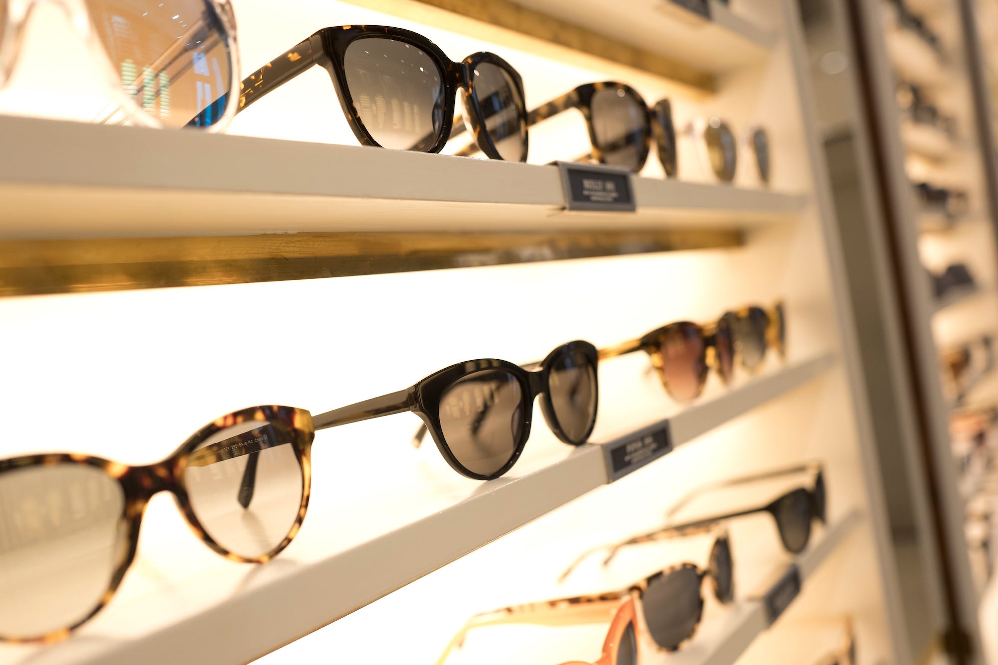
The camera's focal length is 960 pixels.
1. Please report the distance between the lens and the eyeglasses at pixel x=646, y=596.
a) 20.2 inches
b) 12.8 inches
a
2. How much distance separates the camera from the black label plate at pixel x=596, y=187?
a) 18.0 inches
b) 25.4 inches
a
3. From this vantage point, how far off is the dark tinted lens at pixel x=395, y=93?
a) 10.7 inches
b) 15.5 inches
b
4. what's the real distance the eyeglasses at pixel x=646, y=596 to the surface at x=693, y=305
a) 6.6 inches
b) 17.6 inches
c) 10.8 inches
c
